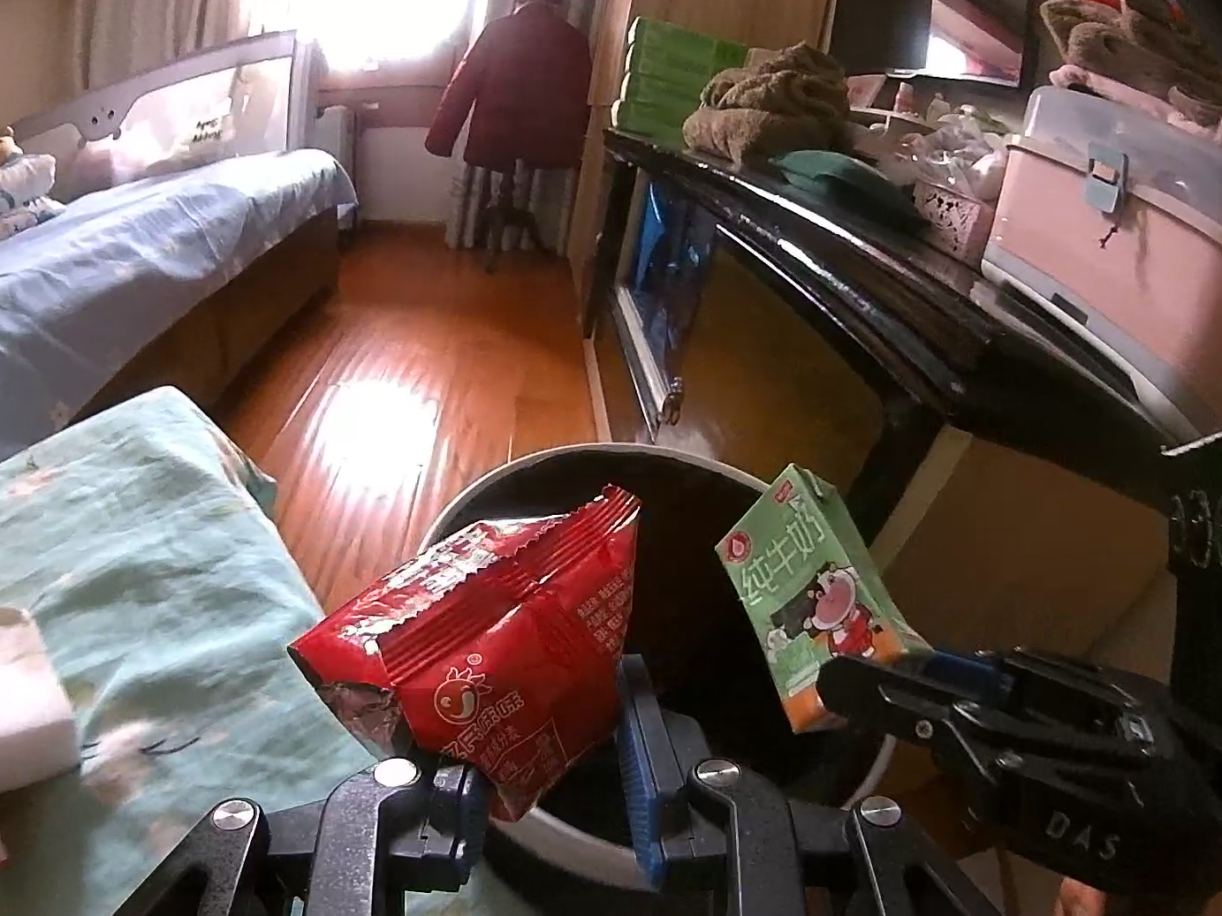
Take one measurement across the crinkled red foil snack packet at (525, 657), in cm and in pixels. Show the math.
Physical size ≈ 5.2 cm
Opposite edges: (438, 544), (594, 747)
Apparent size = sqrt((594 - 438)^2 + (747 - 544)^2) = 256 px
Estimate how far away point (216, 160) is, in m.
1.240
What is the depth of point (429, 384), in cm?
128.3
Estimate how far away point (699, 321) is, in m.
0.527
